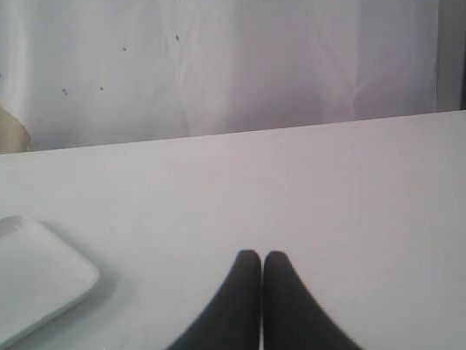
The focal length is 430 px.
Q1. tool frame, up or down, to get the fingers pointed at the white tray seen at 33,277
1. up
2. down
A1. 2. down

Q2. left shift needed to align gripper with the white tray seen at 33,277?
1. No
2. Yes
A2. 2. Yes

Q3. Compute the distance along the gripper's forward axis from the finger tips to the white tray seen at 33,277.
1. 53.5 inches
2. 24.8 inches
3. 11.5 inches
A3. 3. 11.5 inches

